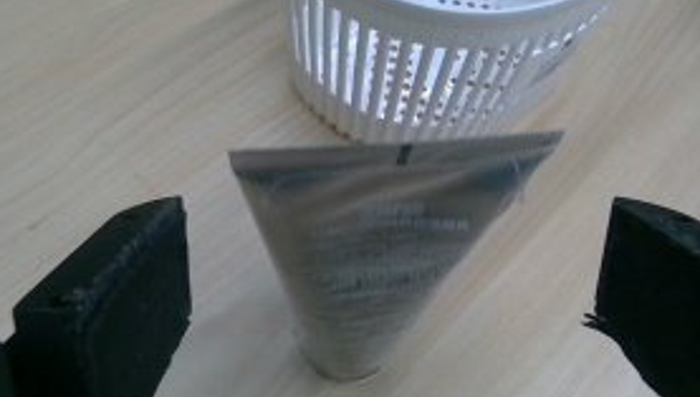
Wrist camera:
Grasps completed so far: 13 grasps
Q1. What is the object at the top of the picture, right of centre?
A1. It is a white plastic basket with slotted sides.

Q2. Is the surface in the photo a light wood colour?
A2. Yes, the surface is a light wood colour.

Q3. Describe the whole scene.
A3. A grey squeeze tube stands on a pale wood-grain surface, with its wide crimped end facing up. Behind it is part of a white slotted plastic basket, and two black gripper fingers reach in from the left and right sides.

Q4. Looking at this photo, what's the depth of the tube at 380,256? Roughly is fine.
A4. 13 cm, roughly.

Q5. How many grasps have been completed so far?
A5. So far, 13 grasps have been completed.

